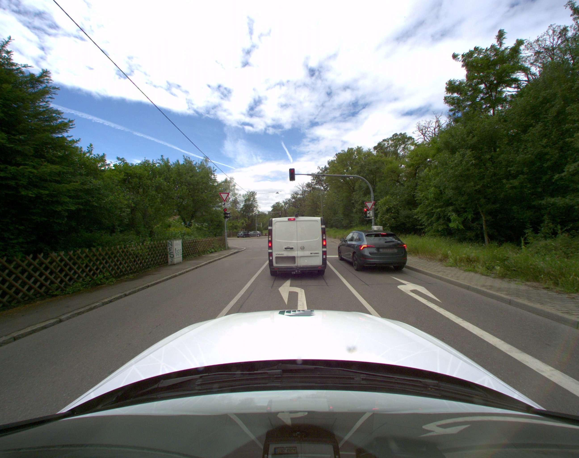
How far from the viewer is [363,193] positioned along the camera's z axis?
25749 mm

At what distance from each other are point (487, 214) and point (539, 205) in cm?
210

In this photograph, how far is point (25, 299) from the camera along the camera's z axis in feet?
15.2

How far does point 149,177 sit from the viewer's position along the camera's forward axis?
370 inches

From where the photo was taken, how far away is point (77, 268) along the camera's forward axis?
624 cm

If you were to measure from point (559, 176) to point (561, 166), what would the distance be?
2813mm

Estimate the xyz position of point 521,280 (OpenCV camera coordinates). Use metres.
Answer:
(5.67, 1.30, 5.38)

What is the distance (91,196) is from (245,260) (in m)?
6.53

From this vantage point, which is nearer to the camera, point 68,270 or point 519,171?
point 68,270

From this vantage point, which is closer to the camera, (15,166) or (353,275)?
(15,166)

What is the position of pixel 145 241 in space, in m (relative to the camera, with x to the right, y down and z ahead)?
(-6.39, 0.58, 9.37)

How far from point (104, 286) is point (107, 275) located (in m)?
0.33

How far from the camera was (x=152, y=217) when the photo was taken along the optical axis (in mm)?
10461

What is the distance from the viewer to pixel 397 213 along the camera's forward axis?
68.7 feet

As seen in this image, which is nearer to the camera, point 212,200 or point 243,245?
point 212,200

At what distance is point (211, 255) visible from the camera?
1324 centimetres

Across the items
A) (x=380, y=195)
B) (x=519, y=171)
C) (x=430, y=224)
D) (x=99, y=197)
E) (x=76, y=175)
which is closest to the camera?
(x=76, y=175)

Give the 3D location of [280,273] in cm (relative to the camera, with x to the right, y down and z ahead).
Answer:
(-39, 140, 669)

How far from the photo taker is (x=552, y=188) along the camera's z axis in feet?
35.1

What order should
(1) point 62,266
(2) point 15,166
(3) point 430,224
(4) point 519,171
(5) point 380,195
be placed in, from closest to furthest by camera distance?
(2) point 15,166 < (1) point 62,266 < (4) point 519,171 < (3) point 430,224 < (5) point 380,195

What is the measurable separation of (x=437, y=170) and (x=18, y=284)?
20807 millimetres

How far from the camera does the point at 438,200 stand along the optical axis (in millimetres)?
15459

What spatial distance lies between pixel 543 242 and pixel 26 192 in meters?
15.6
